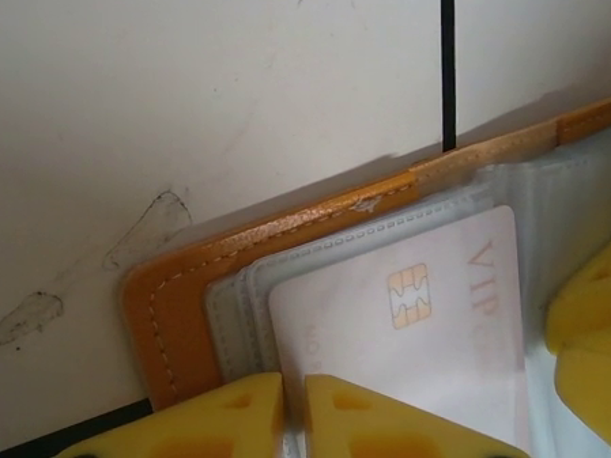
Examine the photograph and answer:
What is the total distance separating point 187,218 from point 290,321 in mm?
25

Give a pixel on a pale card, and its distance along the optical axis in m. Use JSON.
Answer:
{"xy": [425, 322], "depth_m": 0.105}

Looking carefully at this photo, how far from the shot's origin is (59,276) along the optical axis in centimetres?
7.6

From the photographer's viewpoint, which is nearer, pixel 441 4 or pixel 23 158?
pixel 23 158

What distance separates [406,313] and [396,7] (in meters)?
0.057

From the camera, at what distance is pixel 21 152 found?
70 mm

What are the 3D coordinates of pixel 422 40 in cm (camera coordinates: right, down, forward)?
(2.3, -3.7, 10.3)

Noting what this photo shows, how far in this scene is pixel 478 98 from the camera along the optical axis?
115 mm

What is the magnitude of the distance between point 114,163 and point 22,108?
0.047 feet

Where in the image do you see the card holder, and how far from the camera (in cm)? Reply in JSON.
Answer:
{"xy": [173, 309], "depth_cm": 8.4}

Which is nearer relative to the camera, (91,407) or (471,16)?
(91,407)

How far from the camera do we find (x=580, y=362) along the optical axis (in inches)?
4.29

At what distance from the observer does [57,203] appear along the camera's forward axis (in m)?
0.074

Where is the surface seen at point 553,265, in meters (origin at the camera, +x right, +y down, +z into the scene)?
(0.056, 0.008, 0.124)

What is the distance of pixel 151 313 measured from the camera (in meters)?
0.083

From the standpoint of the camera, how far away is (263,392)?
0.083 meters

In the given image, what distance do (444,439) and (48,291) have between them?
57 millimetres

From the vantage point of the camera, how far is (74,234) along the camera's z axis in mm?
76

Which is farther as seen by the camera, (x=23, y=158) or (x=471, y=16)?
(x=471, y=16)
